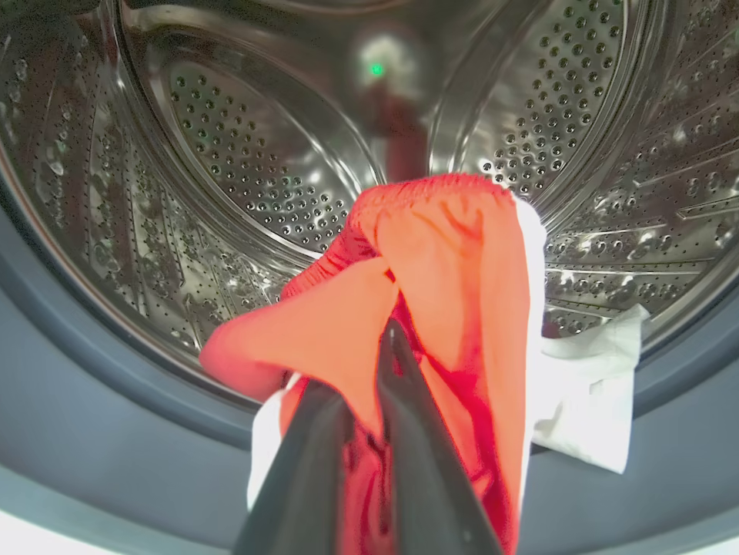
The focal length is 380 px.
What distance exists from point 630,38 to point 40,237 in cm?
45.7

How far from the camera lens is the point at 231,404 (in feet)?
0.689

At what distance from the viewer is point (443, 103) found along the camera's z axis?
0.360 m

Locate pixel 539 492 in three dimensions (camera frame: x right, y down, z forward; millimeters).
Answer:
(82, 105, 180)

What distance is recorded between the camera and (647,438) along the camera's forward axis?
164 millimetres

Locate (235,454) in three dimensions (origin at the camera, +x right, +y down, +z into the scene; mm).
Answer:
(-68, 90, 189)

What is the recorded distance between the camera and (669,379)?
16.6cm

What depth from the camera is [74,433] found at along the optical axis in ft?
0.452

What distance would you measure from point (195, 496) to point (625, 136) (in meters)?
0.446

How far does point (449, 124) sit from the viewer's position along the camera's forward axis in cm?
37.0

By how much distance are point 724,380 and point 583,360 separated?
58mm

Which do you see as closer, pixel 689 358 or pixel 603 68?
pixel 689 358

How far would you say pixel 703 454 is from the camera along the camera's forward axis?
0.471 ft

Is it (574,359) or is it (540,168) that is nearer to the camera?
(574,359)

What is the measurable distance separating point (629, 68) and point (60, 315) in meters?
0.466

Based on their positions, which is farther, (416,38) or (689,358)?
(416,38)

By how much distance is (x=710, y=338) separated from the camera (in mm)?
155
